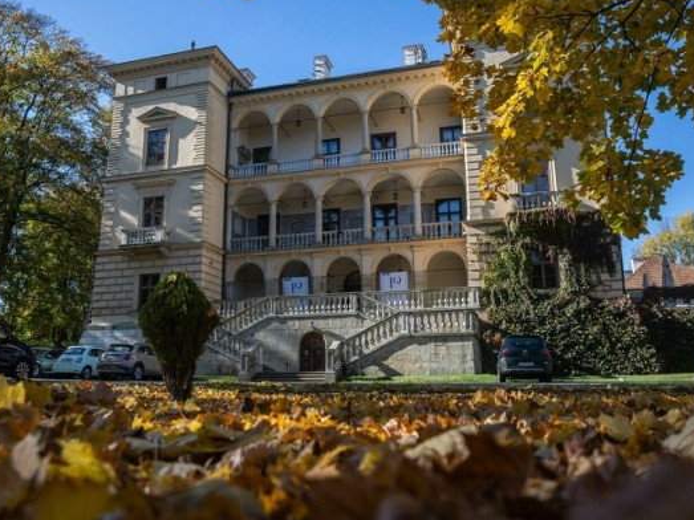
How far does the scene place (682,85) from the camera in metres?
5.71

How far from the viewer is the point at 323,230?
3216 centimetres

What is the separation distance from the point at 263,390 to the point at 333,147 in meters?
23.3

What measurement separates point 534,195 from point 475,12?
19776 mm

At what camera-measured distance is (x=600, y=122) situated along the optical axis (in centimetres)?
599

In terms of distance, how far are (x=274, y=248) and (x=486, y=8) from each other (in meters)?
24.0

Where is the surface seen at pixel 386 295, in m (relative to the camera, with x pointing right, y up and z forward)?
(1.78, -1.57, 24.58)

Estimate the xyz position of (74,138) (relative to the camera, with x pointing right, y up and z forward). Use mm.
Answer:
(-15400, 6882, 30939)

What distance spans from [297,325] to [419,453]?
23252 mm

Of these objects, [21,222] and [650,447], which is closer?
[650,447]

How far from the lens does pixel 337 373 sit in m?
20.8

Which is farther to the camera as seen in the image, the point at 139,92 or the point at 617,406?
the point at 139,92

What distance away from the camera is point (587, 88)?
19.5ft

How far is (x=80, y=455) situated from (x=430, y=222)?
96.7 ft

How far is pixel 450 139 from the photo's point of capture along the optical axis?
99.1ft

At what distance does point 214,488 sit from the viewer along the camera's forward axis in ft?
3.12

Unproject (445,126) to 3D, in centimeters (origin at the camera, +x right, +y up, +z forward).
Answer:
(549, 746, 3053)

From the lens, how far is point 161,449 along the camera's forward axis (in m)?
1.58

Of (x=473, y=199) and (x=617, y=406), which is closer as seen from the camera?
(x=617, y=406)

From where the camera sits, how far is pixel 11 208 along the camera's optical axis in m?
27.9

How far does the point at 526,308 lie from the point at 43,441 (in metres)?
23.9

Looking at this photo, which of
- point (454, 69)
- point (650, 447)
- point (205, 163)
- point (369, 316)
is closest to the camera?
point (650, 447)

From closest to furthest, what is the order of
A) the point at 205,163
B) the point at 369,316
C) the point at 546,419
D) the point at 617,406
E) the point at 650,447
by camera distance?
the point at 650,447 < the point at 546,419 < the point at 617,406 < the point at 369,316 < the point at 205,163
